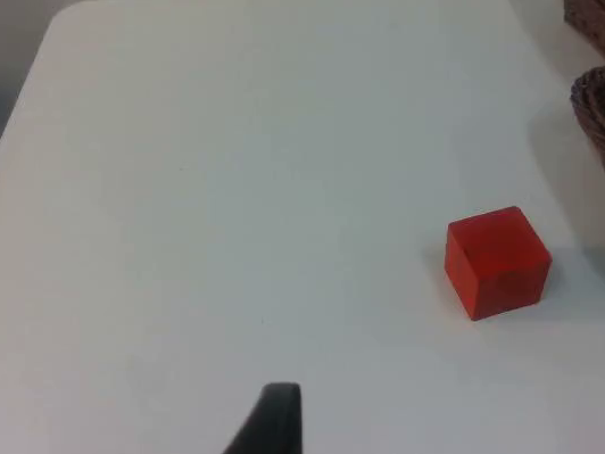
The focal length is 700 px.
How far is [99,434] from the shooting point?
0.434m

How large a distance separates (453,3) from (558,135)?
0.213 metres

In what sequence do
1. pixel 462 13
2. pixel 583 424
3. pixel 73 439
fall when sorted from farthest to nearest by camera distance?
pixel 462 13, pixel 73 439, pixel 583 424

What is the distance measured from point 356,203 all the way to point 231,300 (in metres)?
0.127

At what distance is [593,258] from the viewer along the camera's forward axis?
0.484 m

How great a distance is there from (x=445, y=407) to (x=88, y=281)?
0.885ft

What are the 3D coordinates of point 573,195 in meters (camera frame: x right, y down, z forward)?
(0.204, -0.024, 0.524)

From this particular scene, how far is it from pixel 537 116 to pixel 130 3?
0.449 m

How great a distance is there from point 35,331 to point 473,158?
354mm

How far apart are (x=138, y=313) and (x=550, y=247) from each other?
0.295 metres

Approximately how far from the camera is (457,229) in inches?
17.73

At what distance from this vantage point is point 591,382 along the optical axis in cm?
42.3

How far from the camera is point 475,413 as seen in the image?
418 millimetres

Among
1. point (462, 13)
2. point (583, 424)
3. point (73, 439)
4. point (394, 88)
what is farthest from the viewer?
point (462, 13)

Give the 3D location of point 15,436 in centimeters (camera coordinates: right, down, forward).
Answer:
(-17.8, 13.0, 43.9)

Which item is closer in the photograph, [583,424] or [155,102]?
[583,424]

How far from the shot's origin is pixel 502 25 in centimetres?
67.6

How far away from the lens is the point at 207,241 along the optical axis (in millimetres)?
531

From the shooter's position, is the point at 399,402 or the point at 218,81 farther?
the point at 218,81

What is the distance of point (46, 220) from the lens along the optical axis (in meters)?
0.562

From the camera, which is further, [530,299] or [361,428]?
[530,299]

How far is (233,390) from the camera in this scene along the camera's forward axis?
44.4 cm

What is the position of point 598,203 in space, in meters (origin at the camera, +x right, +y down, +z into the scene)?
(0.220, -0.018, 0.516)
